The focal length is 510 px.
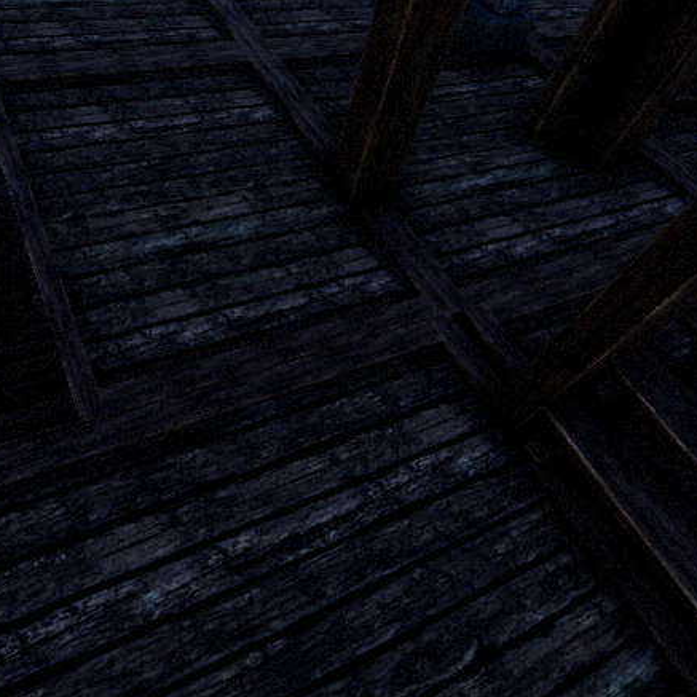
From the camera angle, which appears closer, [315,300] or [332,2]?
[315,300]

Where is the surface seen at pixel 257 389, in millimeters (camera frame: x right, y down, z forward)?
(-474, 218, 2571)

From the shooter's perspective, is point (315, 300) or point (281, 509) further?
point (315, 300)

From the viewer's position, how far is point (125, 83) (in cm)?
388

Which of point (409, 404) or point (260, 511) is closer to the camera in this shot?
point (260, 511)

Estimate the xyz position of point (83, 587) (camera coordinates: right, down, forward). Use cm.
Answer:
(-106, 96, 186)

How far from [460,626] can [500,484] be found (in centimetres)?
75

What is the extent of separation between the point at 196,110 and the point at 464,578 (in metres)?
3.65

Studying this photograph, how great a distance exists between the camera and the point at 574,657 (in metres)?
2.23

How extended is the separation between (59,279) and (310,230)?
1.57m

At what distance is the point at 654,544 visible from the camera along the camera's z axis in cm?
229

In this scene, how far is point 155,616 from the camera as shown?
1.87 m

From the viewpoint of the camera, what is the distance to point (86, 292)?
2690 millimetres

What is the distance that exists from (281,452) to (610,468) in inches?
59.7

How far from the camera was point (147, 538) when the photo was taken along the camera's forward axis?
203cm

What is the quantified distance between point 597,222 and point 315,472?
3.13m

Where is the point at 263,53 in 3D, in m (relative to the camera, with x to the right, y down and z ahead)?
(-0.75, -2.49, 4.53)

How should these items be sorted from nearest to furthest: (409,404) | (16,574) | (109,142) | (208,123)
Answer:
1. (16,574)
2. (409,404)
3. (109,142)
4. (208,123)

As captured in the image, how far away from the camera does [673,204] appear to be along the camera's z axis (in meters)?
4.66

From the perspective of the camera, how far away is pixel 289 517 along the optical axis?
226cm

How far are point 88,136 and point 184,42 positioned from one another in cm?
154

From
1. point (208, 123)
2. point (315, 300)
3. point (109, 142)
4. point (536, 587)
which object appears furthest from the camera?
point (208, 123)

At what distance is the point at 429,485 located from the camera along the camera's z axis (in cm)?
254
